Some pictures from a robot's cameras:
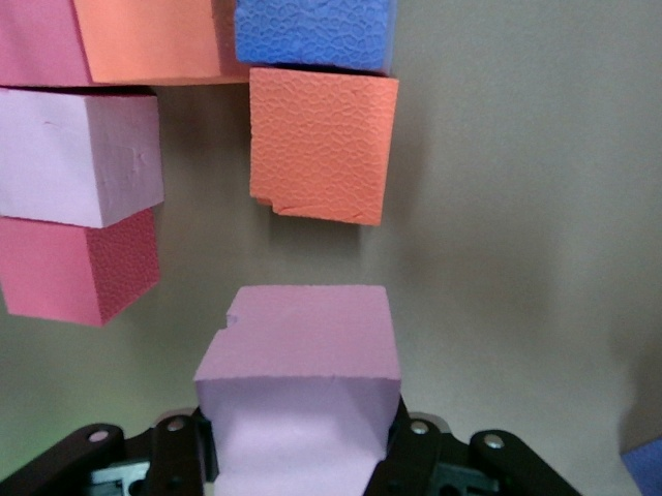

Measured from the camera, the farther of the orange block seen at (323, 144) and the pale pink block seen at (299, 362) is the orange block.
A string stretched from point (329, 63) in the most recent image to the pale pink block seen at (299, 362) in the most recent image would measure 11.2 cm.
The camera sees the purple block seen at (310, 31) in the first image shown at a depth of 14.9 cm.
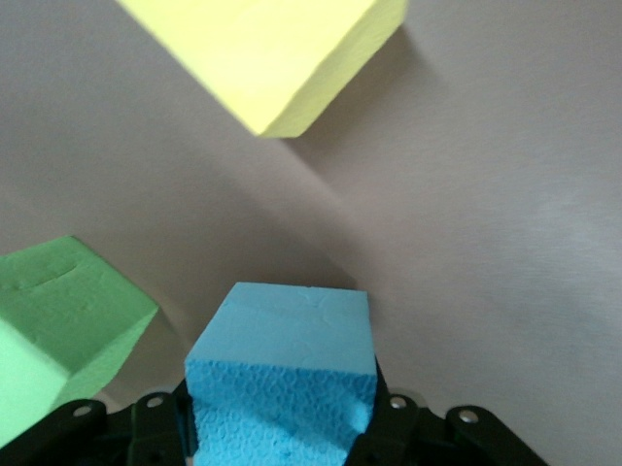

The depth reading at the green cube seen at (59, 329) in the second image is 14.9 cm.
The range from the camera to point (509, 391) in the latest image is 17.6 cm.
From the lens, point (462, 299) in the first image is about 24.4 cm away.
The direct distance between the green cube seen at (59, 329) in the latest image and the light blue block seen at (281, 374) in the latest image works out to 9.9 cm.
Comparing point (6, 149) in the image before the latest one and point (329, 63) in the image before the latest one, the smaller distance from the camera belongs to point (329, 63) in the image before the latest one.
